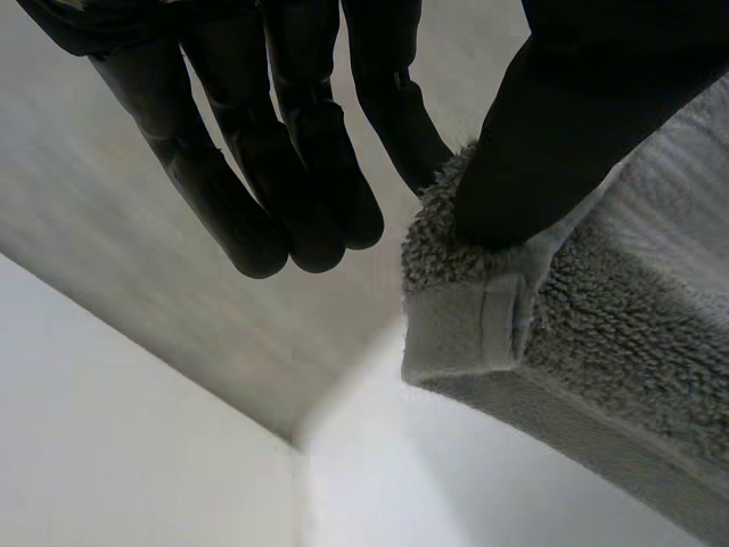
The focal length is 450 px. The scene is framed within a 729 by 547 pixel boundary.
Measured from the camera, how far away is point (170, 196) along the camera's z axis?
52.0 centimetres

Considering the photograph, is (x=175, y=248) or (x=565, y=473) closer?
(x=565, y=473)

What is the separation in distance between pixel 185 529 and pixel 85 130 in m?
0.41

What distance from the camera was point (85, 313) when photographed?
53.5cm

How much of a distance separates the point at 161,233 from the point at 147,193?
0.159ft

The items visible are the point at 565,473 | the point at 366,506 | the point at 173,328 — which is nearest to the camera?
the point at 565,473

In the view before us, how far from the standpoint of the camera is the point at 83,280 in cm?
52.8

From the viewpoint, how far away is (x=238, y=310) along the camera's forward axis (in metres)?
0.58

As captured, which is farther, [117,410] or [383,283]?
[383,283]

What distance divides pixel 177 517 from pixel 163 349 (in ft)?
0.76

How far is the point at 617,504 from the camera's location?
26.6cm

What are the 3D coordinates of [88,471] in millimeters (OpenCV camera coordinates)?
(-237, 166, 378)

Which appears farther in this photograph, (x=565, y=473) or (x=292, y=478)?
(x=292, y=478)

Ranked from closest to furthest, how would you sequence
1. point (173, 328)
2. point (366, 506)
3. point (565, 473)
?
point (565, 473), point (366, 506), point (173, 328)

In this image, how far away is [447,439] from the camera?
1.331 feet

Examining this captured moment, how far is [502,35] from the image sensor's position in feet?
1.77

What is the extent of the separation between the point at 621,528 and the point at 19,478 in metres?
0.42

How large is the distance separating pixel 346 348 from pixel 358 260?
129 millimetres

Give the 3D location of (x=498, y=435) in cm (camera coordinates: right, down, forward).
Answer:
(10.9, 13.0, 36.6)

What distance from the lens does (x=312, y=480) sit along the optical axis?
0.52 metres

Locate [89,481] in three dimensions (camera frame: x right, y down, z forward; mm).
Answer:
(-232, 172, 372)

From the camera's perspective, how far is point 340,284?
610mm

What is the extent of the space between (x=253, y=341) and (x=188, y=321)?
0.285 ft
